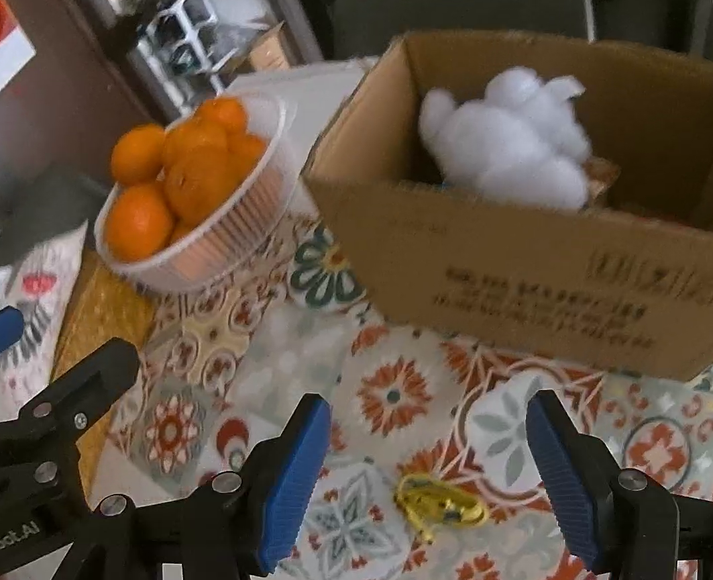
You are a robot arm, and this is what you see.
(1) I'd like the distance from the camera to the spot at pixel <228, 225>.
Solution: ~0.347 metres.
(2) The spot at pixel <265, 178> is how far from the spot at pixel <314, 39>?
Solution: ~1.521 metres.
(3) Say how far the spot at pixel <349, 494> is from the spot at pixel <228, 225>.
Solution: ~0.237 metres.
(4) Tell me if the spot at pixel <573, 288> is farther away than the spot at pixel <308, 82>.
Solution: No.
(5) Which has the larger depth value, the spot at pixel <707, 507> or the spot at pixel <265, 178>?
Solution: The spot at pixel <265, 178>.
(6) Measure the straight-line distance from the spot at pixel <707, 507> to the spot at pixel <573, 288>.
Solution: ~0.126 metres.
